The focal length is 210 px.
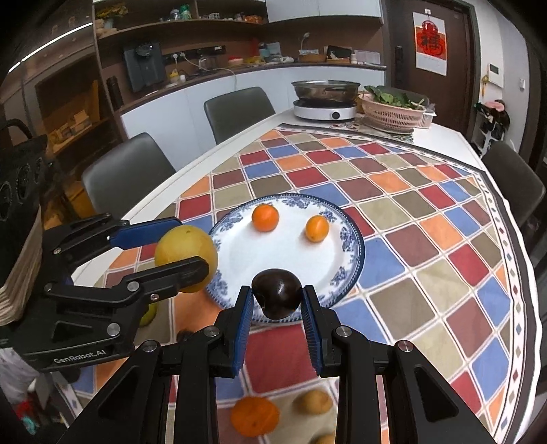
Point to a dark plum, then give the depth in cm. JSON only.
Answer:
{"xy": [277, 297], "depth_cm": 10.7}

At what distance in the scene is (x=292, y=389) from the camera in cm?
16.1

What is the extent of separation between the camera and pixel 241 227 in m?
0.319

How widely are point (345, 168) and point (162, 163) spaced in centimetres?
73.8

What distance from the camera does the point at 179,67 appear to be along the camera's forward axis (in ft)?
3.420

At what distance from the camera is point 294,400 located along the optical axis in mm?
153

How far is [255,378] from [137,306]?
0.147 metres

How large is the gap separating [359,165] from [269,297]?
16.41 inches

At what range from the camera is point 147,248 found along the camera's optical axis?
0.321 meters

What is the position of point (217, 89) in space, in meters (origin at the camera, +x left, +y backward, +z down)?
(0.361, -1.036, -0.898)

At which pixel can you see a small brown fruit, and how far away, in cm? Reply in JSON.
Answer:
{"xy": [313, 403], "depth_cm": 13.2}

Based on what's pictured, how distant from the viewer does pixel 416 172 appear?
0.392 metres

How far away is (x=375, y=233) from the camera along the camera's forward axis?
0.935 feet

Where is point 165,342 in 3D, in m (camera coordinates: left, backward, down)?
(0.133, -0.204, 0.129)

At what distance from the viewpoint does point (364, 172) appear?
402 millimetres

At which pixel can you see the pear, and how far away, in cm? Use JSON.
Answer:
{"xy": [185, 243], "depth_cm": 12.7}

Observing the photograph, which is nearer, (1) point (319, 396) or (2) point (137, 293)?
(2) point (137, 293)

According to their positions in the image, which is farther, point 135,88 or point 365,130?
point 135,88

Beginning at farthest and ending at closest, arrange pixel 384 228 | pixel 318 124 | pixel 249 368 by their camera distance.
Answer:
pixel 318 124 → pixel 384 228 → pixel 249 368

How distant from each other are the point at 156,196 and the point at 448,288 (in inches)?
23.58
